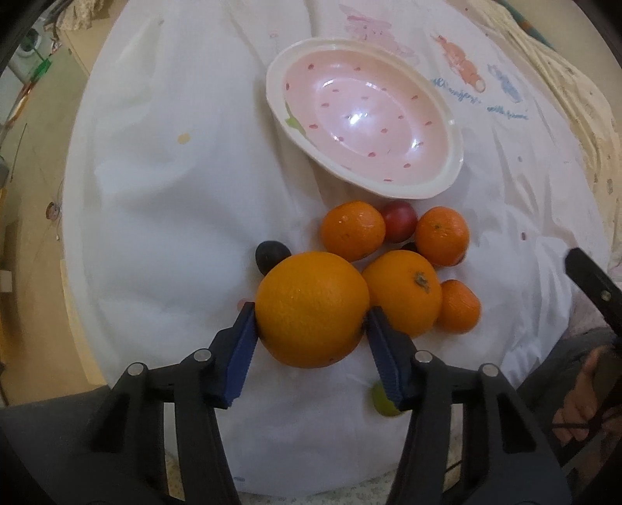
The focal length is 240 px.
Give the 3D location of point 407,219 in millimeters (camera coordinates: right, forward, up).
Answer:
(69, 165, 22)

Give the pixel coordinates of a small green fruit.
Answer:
(383,400)

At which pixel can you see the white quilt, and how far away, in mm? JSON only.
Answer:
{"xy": [163, 218], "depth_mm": 128}

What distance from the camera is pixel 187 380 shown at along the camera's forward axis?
0.202 feet

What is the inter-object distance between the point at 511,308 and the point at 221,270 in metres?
0.272

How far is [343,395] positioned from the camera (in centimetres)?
14.0

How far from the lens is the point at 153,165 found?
12.8cm

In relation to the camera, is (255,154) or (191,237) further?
(255,154)

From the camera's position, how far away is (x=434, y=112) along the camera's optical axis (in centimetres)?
20.8

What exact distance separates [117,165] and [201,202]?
3.03 inches

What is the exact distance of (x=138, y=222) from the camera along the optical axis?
12.1cm

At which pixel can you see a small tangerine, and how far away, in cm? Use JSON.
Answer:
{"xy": [459, 307], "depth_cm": 14.4}

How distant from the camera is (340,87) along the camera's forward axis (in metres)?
0.199

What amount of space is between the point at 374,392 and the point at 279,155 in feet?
0.592

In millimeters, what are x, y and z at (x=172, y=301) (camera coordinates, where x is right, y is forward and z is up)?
(-85, 126, -31)

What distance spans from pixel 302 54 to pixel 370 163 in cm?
13.1

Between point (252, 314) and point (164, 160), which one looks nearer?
point (252, 314)

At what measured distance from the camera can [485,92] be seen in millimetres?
257

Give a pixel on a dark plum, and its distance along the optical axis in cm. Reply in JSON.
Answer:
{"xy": [270, 256], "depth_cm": 13.8}

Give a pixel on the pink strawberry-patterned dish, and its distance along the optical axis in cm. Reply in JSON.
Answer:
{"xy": [448, 119], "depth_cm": 20.2}

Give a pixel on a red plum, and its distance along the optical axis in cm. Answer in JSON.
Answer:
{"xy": [399, 222], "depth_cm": 16.4}

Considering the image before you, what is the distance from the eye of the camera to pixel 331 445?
13.0 cm

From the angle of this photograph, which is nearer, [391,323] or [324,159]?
[391,323]
